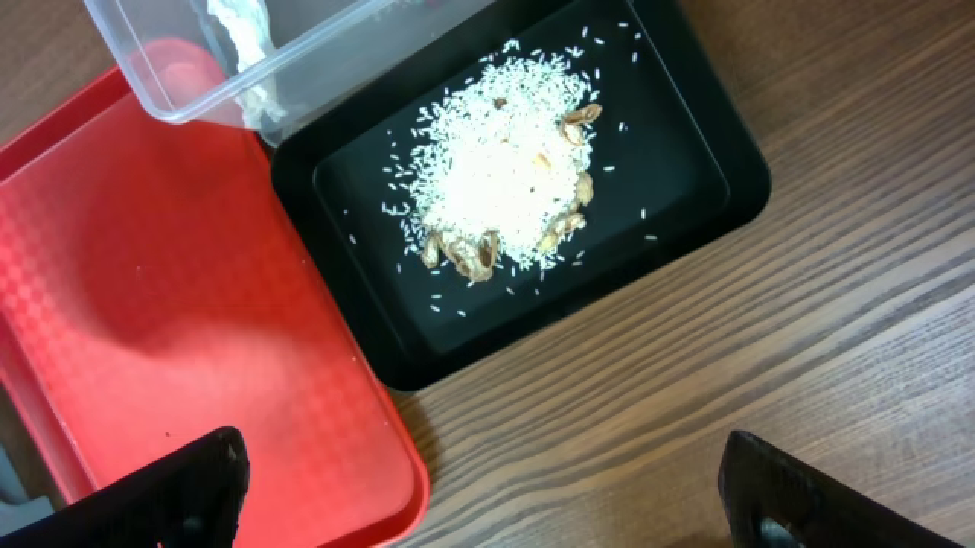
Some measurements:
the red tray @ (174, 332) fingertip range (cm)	38.5
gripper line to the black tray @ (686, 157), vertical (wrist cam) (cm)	0.7 up
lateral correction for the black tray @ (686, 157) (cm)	13.0 to the right
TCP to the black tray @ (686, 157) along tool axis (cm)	24.9
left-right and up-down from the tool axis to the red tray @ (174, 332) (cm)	24.8 to the left / 13.5 down
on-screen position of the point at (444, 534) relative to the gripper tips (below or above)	below
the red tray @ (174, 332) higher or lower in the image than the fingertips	higher
